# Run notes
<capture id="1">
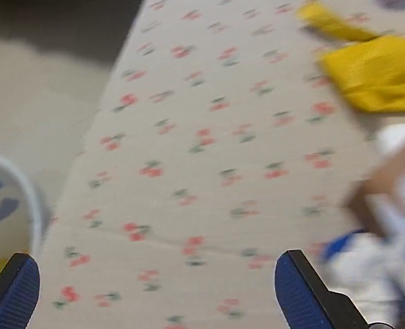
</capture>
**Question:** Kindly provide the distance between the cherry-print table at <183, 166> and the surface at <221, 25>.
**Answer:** 14.4cm

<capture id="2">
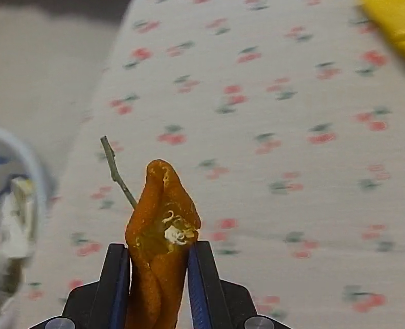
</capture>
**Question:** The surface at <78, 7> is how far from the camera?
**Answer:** 81.5cm

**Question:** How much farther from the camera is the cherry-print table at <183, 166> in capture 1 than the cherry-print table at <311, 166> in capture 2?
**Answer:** 6.9cm

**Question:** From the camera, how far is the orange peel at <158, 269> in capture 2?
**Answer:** 10.6cm

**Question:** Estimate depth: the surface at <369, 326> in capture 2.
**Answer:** 15.0cm

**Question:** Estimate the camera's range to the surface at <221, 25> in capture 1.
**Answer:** 31.5cm

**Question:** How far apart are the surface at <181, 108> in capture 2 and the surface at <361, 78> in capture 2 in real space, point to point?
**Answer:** 11.3cm

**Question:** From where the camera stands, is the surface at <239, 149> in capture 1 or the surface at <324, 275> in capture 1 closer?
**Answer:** The surface at <324, 275> in capture 1

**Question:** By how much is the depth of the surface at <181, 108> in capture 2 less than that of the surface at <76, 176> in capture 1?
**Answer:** 4.8cm

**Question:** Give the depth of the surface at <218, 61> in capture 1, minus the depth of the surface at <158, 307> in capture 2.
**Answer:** 19.3cm

